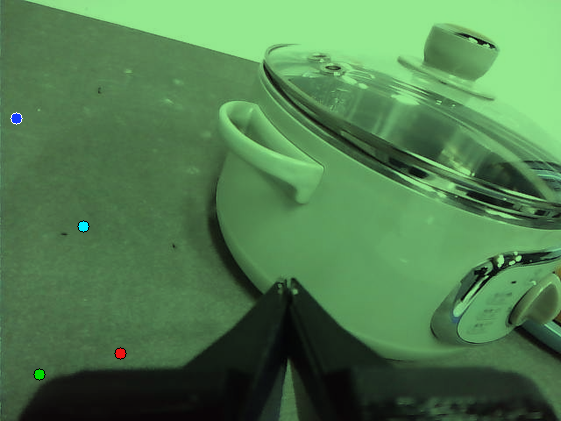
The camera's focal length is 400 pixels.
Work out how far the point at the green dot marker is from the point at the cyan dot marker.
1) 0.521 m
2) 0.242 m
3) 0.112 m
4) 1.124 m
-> 3) 0.112 m
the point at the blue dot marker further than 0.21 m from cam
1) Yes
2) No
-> 1) Yes
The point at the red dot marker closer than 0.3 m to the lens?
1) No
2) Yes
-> 2) Yes
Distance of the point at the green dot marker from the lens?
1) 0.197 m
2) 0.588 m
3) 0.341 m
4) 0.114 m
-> 1) 0.197 m
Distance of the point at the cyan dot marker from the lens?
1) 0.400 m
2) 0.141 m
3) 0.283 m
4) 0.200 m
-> 3) 0.283 m
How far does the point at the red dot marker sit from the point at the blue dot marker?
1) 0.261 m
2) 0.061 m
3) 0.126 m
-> 1) 0.261 m
